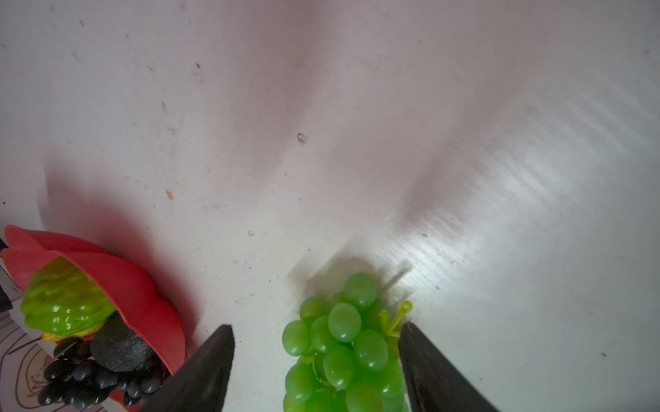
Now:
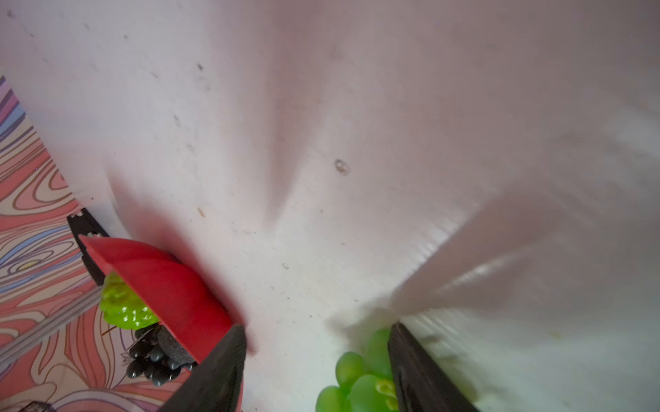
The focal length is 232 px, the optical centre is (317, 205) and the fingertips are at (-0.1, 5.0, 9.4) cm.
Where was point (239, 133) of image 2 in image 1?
[224, 116]
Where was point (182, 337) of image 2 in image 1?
[137, 325]
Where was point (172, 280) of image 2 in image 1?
[122, 271]
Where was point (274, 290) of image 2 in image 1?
[236, 263]
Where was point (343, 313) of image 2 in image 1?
[300, 267]
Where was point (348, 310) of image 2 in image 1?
[304, 262]
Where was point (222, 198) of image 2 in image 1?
[198, 175]
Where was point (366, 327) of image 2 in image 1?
[328, 277]
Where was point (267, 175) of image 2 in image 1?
[244, 150]
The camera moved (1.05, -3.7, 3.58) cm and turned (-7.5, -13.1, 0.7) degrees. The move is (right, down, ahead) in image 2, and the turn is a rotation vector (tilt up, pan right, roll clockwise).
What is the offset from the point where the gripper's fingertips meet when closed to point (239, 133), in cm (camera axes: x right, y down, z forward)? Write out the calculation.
Same point in image 1: (224, 116)
Lens distortion: small
With the camera's turn undone = (224, 116) rotated by (7.5, 13.1, -0.7) degrees = (277, 87)
Disparity in y = 87 - 133 = -46 px
Pixels from centre = 87 - 205 = -118 px
Depth = (focal length * move down - pixels from centre * move ahead) / disparity = (232 * (-3.7) - (-118) * 3.58) / (-46) = (-858.4 - (-422.44)) / (-46) = -435.96 / (-46) = 9.5 cm
Right of the camera = (x - centre x) * depth / focal length = (239 - 317) * 9.5 / 232 = -3.2 cm
Down from the camera = (y - centre y) * depth / focal length = (133 - 205) * 9.5 / 232 = -2.9 cm
Offset = (right, down, depth) - fingertips = (-3.2, -2.9, 9.5) - (-0.1, 5.0, 9.4) = (-3.1, -7.9, 0.1) cm
If I closed now, would that point be between the fingertips? no
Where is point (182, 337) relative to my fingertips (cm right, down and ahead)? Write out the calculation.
Same point in image 1: (137, 325)
Lens distortion: small
With the camera's turn undone = (137, 325) rotated by (7.5, 13.1, -0.7) degrees = (218, 278)
Disparity in y = 278 - 337 = -59 px
Pixels from centre = 278 - 205 = 73 px
Depth = (focal length * move down - pixels from centre * move ahead) / disparity = (232 * (-3.7) - 73 * 3.58) / (-59) = (-858.4 - 261.34) / (-59) = -1119.74 / (-59) = 19.0 cm
Right of the camera ≈ -11.0 cm
Down from the camera ≈ 10.1 cm
Offset = (right, down, depth) - fingertips = (-11.0, 10.1, 19.0) - (-0.1, 5.0, 9.4) = (-10.9, 5.1, 9.6) cm
If I closed now, would that point be between the fingertips? no
